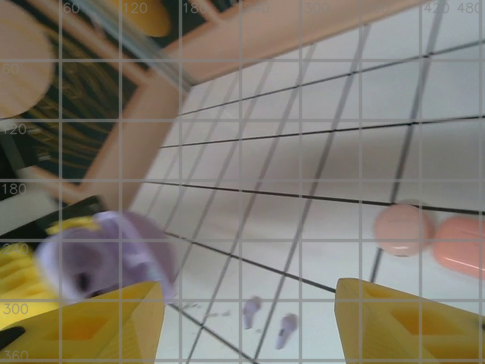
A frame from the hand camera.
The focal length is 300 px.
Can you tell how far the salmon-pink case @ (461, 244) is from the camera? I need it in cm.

23.3 centimetres or so.

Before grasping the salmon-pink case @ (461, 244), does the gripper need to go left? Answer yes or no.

No

